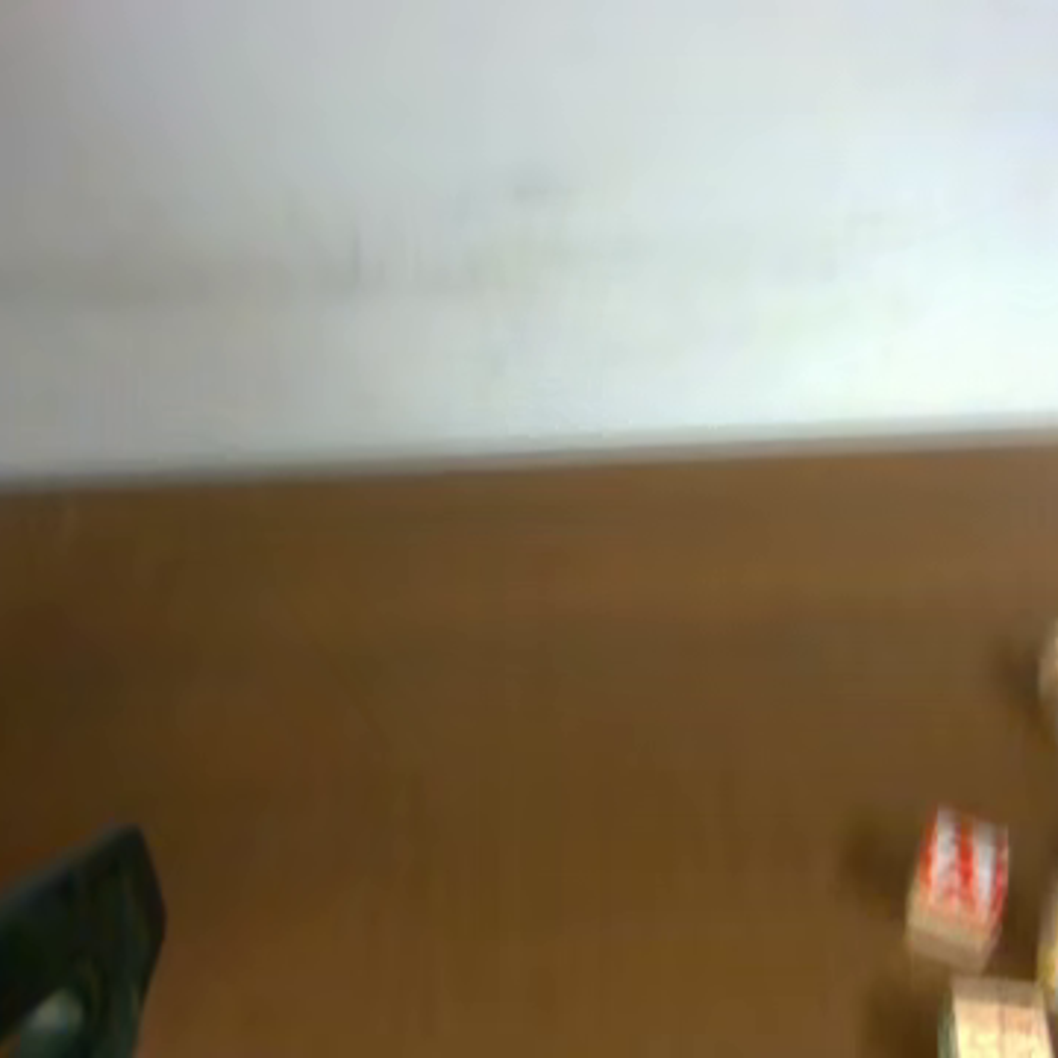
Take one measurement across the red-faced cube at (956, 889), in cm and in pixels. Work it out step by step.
True span ≈ 3.3 cm
Endpoints: (914, 875), (1003, 905)
Span in pixels = √((1003 − 914)² + (905 − 875)²) = 94 px
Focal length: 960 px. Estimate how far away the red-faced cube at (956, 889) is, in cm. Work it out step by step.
Depth = focal length × true span ÷ span in pixels = 960 × 3.3 ÷ 94 = 33.7 cm
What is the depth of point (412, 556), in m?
0.55
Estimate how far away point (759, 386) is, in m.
0.61
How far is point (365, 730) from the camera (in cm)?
45.7
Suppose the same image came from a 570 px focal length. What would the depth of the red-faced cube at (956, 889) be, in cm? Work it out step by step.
Depth = focal length × true span ÷ span in pixels = 570 × 3.3 ÷ 94 = 20.0 cm
